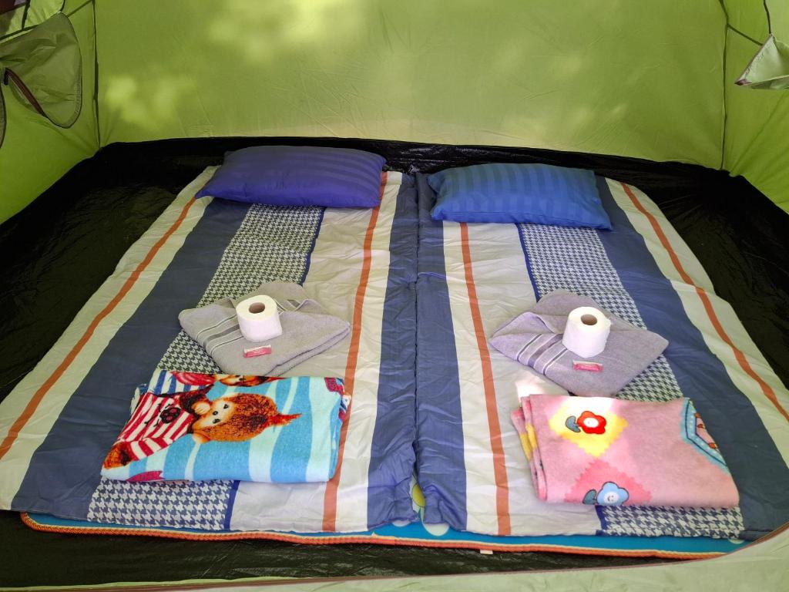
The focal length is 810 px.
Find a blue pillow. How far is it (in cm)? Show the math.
Pixel: (299, 176)
Opposite edges: (212, 177), (380, 177)
Span in the image = 380 − 212 = 168 px
Actual span ≈ 50.6 cm
Depth = focal length × actual span / span in the image = 810 × 50.6 / 168 = 244.0 cm
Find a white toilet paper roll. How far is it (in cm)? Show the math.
Pixel: (586, 331)
Opposite edges: (579, 355), (592, 306)
Span in the image = √((592 − 579)² + (355 − 306)²) = 51 px
Actual span ≈ 11.3 cm
Depth = focal length × actual span / span in the image = 810 × 11.3 / 51 = 179.5 cm
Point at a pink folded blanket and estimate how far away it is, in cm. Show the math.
Pixel: (622, 453)
Opposite edges: (518, 432), (730, 475)
Span in the image = √((730 − 518)² + (475 − 432)²) = 216 px
Actual span ≈ 42.7 cm
Depth = focal length × actual span / span in the image = 810 × 42.7 / 216 = 160.1 cm
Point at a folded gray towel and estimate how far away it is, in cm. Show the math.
Pixel: (558, 359)
Opposite edges: (496, 331), (651, 362)
Span in the image = √((651 − 496)² + (362 − 331)²) = 158 px
Actual span ≈ 36.1 cm
Depth = focal length × actual span / span in the image = 810 × 36.1 / 158 = 185.1 cm
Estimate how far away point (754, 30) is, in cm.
228.0
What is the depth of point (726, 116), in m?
2.543
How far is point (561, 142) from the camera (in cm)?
265.9
